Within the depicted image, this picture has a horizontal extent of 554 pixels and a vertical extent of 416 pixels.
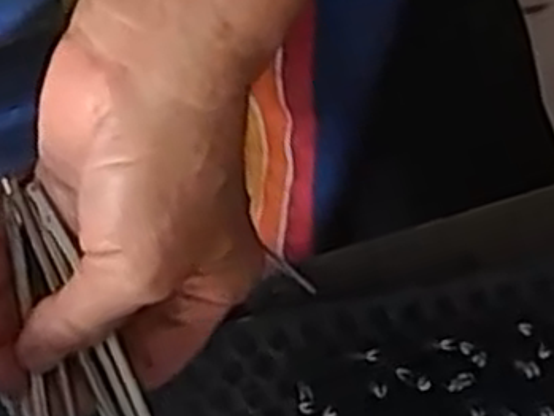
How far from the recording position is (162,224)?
0.30 metres

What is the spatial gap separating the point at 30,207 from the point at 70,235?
16 millimetres

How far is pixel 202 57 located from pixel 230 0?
1.8 cm

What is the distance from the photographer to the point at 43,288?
35.1cm

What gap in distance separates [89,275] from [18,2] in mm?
92

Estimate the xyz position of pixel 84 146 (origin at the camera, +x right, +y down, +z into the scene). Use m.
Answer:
(-0.057, -0.018, 0.316)

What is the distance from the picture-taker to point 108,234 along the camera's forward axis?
0.31 metres

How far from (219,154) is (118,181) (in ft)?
0.10

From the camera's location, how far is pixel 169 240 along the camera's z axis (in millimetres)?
307

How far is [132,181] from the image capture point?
30.3 centimetres

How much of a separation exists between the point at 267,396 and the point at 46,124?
0.402ft

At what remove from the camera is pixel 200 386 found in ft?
1.23

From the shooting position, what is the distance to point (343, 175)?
1.685 ft

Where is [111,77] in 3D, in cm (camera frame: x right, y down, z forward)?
(-4.8, -3.8, 30.4)

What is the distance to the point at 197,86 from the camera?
29.9cm

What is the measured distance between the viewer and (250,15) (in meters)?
0.30

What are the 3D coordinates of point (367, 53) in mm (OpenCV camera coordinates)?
(40, -70, 476)
